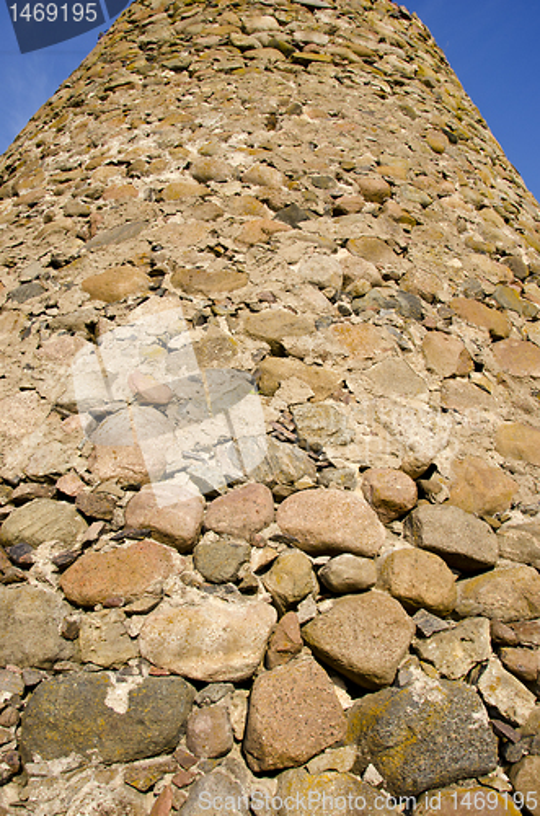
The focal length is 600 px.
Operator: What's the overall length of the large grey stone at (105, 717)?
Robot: Approx. 0.46 meters.
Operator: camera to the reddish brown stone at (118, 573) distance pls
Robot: Approx. 1.88 meters.
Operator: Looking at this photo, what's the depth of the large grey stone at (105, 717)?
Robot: Approx. 1.64 meters.
